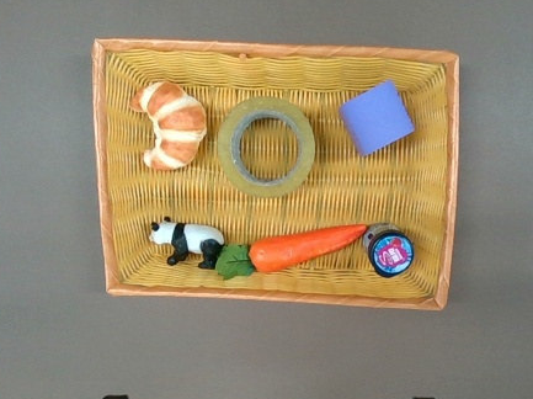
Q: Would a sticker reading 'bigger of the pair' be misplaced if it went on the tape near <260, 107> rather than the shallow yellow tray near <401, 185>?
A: yes
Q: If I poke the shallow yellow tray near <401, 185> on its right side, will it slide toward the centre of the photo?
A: yes
